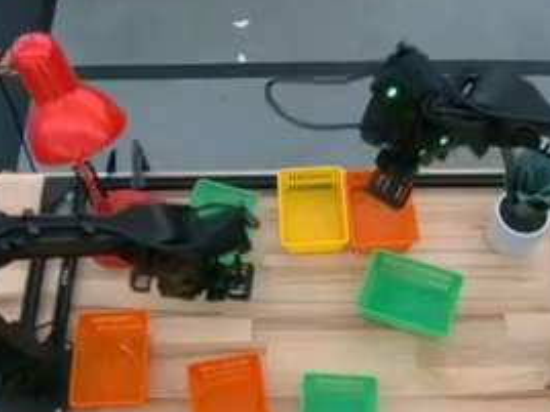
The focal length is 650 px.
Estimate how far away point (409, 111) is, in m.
0.761
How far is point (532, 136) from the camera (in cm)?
69.8
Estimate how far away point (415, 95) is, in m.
0.742
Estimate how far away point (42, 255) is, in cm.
72.2
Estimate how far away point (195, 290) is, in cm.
94.5
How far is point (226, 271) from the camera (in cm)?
95.4
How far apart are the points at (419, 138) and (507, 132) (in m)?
0.133
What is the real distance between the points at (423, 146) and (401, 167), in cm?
5.7
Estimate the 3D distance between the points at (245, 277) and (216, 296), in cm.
6.1
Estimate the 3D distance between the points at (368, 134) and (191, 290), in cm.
33.8
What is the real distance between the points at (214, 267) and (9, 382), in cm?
32.6
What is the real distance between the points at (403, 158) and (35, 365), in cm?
58.2
